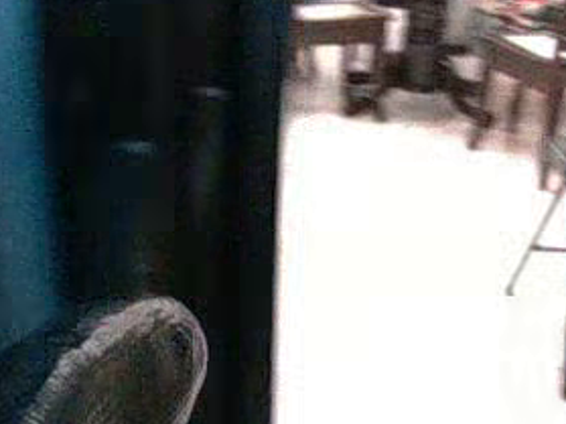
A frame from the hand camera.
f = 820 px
Depth estimate for point (258, 59), please. (in inches) A rough figure will do. Answer in JSON. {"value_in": 9}
Depth estimate for point (61, 96), please. (in inches) A rough figure will do. Answer in JSON. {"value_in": 8}
Depth estimate for point (25, 414), please. (in inches) A rough figure will do. Answer in JSON. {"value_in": 3}
Depth estimate for point (145, 390), please. (in inches) A rough figure will do. Answer in JSON. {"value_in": 4}
Depth estimate for point (104, 378), please. (in inches) A rough figure will do. Answer in JSON. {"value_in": 3}
Depth estimate for point (80, 333), please. (in inches) A rough figure will do. Answer in JSON. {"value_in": 3}
Taking depth into account, what's the distance between point (61, 96) and point (104, 378)? (in inches) A rough figure will do. Answer in JSON. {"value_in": 5}
I need the actual distance from point (80, 333) to point (258, 59), not the on-screen one. (in inches) A rough figure will do. Answer in JSON. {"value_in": 6}
